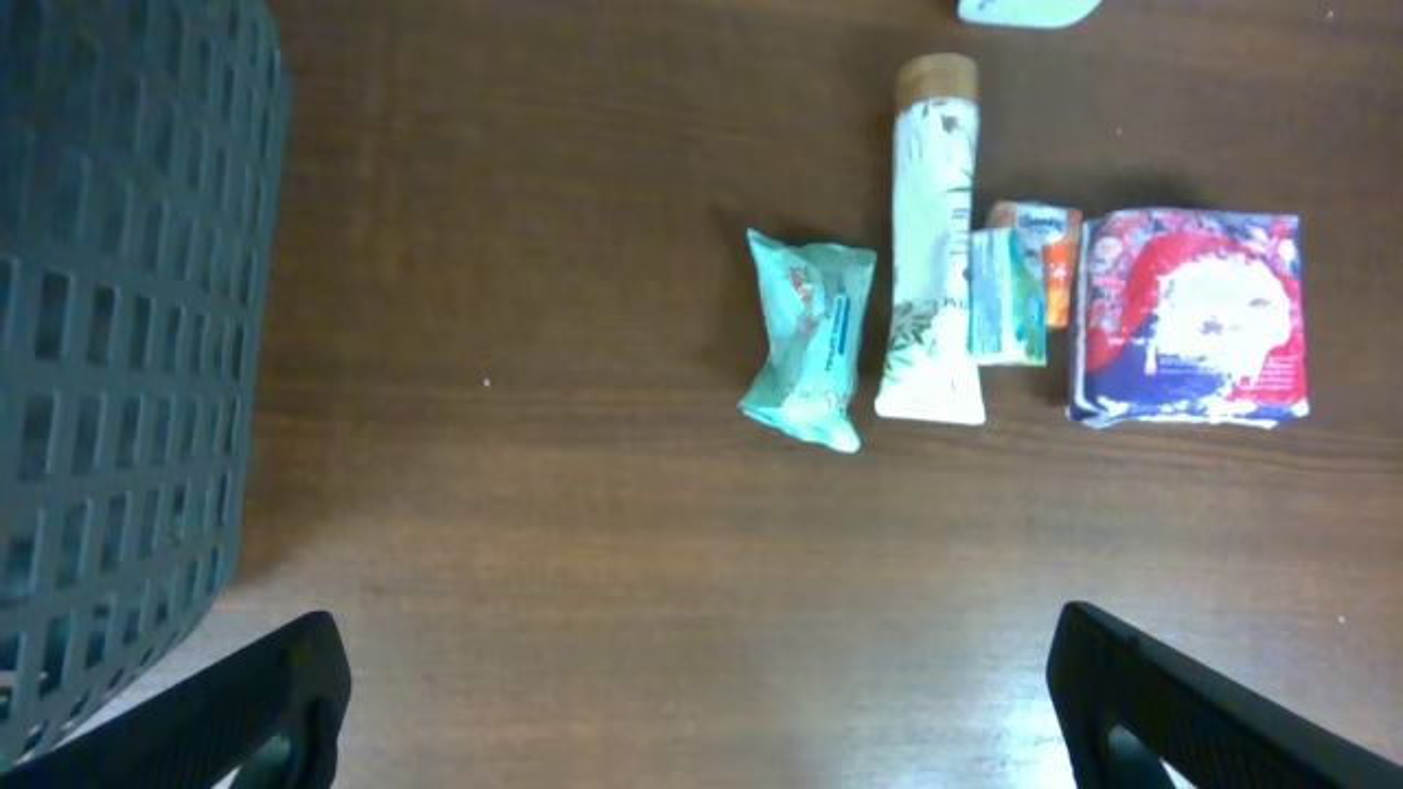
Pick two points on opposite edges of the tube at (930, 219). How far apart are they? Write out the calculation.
Real size ~ 21.2 cm
Edge pixels: (930, 55), (930, 419)
Apparent size = 419 - 55 = 364 px
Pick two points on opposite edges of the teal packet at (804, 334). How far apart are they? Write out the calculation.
Real size ~ 11.1 cm
Edge pixels: (796, 437), (812, 245)
Apparent size = sqrt((812 - 796)**2 + (437 - 245)**2) = 193 px
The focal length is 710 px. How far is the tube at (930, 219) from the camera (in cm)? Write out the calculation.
Depth = focal length * real size / apparent size = 710 * 21.2 / 364 = 41.4 cm
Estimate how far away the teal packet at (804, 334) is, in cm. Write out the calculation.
Depth = focal length * real size / apparent size = 710 * 11.1 / 193 = 40.8 cm
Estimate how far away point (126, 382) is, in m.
0.25
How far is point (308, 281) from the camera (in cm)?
39.7
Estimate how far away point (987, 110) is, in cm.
46.0
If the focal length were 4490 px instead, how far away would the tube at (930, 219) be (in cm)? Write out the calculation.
Depth = focal length * real size / apparent size = 4490 * 21.2 / 364 = 261.5 cm
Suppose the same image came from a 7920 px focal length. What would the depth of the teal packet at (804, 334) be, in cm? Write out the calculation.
Depth = focal length * real size / apparent size = 7920 * 11.1 / 193 = 455.5 cm
